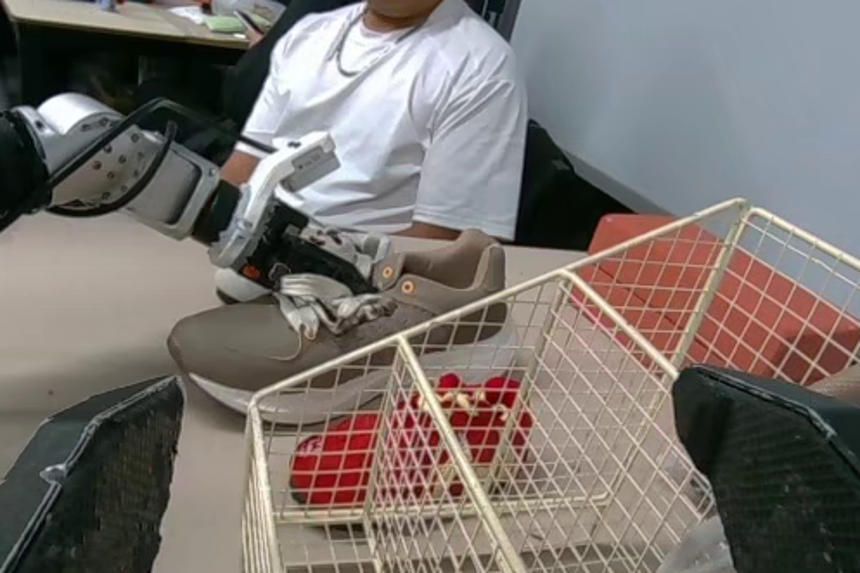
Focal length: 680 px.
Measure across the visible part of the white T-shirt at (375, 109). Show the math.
Physical size ~ 39.7 cm
Opposite edges: (256, 103), (524, 118)
Apparent size = sqrt((524 - 256)**2 + (118 - 103)**2) = 268 px
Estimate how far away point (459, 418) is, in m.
0.384
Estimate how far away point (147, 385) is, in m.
0.092
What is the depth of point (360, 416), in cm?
39.5
